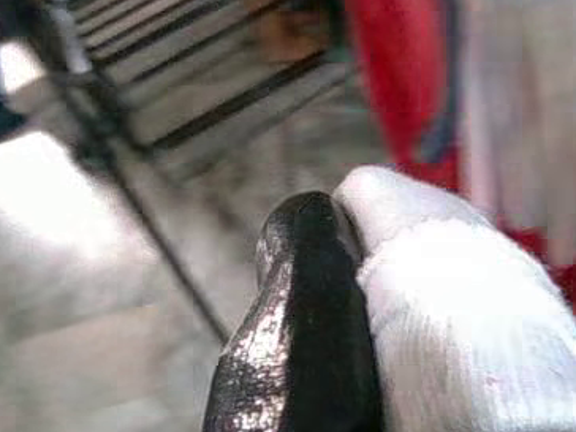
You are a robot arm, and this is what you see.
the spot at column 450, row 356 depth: 0.057 m.
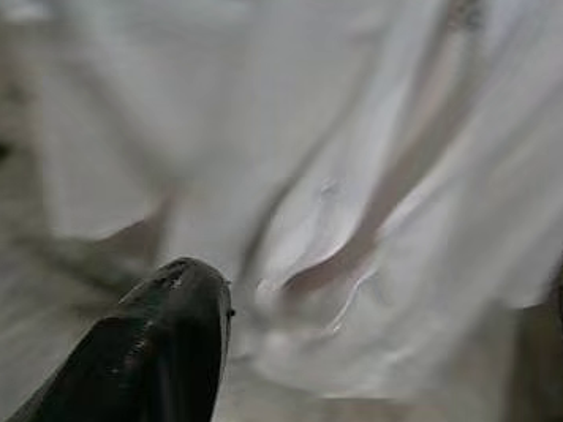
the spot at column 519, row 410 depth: 0.947 m.
